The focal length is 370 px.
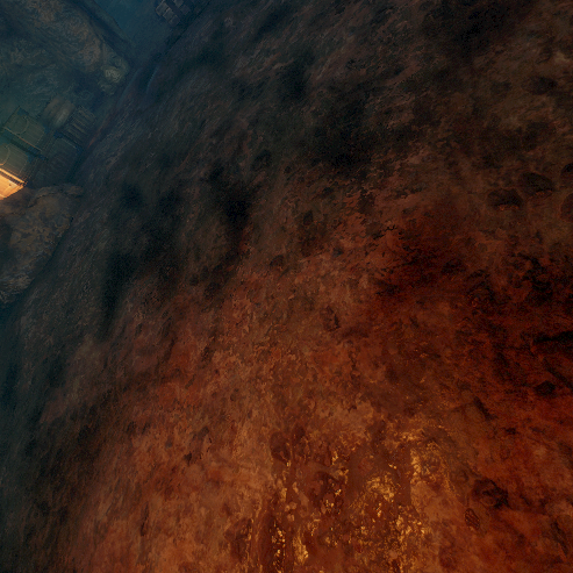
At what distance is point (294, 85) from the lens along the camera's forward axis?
468 cm

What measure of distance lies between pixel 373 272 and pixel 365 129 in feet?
5.24

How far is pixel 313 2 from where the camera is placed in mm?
5279

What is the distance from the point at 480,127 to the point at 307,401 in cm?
230

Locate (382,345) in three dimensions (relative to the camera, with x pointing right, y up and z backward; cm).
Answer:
(61, -37, -245)

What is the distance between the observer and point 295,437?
2.57 metres

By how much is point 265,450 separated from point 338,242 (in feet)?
5.32

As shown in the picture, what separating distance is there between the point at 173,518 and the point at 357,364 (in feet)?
5.84

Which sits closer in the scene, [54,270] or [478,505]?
[478,505]

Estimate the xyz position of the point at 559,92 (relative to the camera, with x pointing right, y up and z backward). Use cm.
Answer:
(175, 125, -236)

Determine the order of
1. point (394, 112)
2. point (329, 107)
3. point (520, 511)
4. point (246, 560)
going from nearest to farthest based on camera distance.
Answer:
point (520, 511) → point (246, 560) → point (394, 112) → point (329, 107)

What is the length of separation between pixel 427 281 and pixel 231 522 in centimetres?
204

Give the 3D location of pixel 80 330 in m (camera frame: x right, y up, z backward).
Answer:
(-2.88, -0.60, -5.15)

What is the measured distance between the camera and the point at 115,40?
36.3 feet

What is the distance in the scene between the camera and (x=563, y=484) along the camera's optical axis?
168 centimetres

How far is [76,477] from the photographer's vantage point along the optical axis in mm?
3897

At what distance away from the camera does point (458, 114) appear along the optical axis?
9.26 ft

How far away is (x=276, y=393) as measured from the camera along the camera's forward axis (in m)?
2.82

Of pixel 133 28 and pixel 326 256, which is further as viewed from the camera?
pixel 133 28

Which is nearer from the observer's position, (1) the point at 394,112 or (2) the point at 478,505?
(2) the point at 478,505

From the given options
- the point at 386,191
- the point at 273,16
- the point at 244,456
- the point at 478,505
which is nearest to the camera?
the point at 478,505

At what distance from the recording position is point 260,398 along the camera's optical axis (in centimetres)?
288

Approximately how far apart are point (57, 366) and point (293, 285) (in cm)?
398
